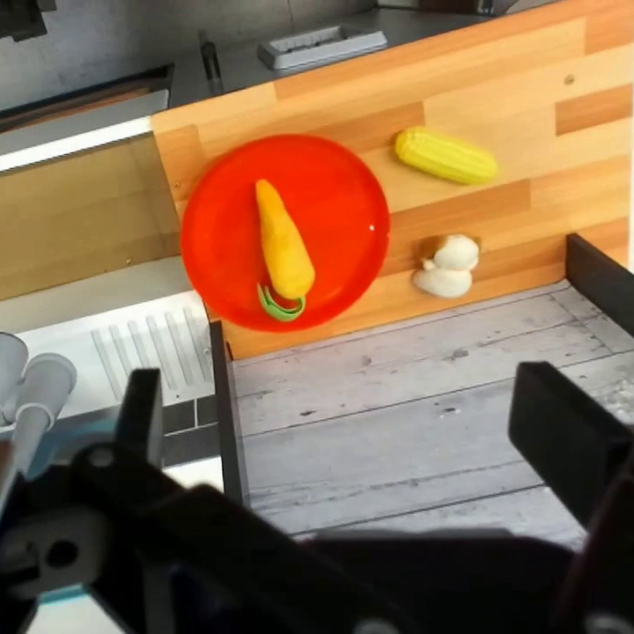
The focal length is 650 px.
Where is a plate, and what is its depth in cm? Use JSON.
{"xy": [345, 220], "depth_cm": 56.7}
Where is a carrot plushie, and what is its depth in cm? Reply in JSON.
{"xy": [283, 241], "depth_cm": 54.0}
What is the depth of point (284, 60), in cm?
61.1
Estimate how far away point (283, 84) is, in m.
0.531
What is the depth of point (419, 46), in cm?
52.2
